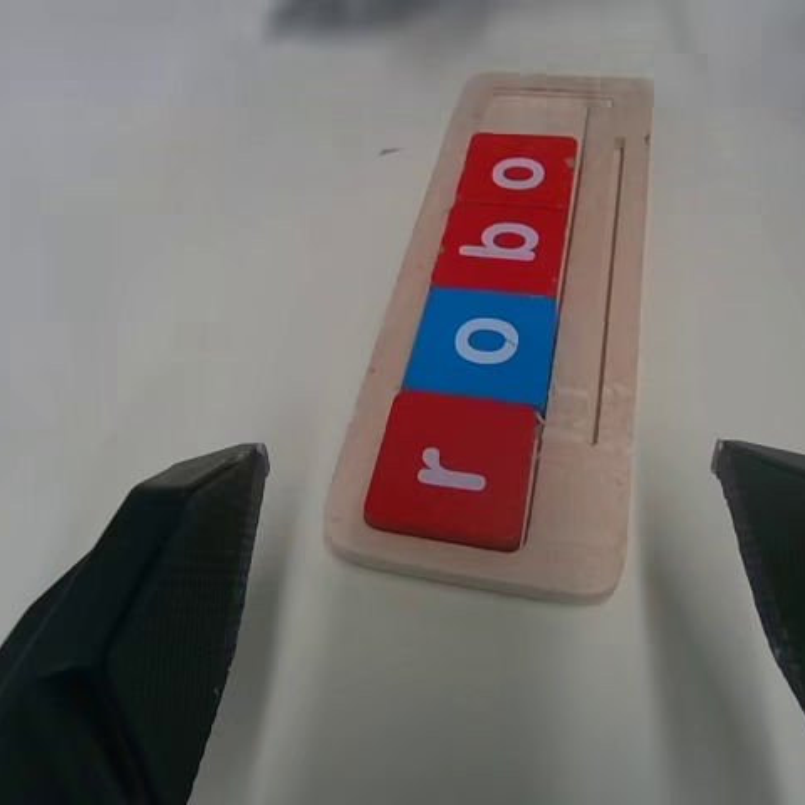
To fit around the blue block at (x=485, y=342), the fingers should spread 3.2 centimeters.
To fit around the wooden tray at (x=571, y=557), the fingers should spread 6.0 centimeters.
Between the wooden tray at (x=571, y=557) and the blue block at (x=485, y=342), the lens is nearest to the wooden tray.
